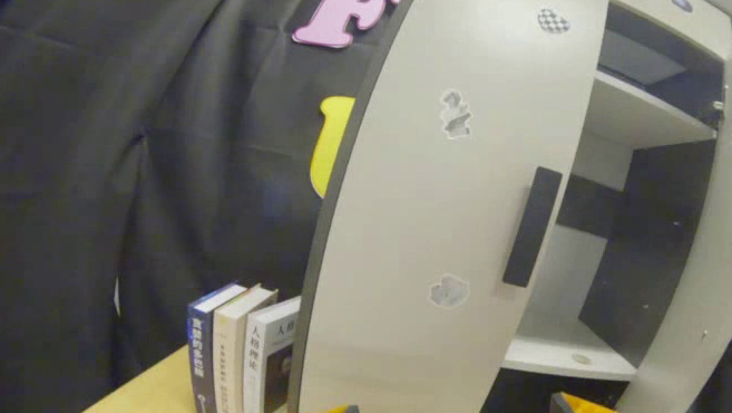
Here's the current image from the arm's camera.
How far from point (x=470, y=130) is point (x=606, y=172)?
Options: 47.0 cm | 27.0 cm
47.0 cm
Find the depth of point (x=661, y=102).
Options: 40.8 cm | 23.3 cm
40.8 cm
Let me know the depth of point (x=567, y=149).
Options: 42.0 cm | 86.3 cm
42.0 cm
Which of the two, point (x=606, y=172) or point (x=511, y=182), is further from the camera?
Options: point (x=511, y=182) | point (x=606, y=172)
point (x=606, y=172)
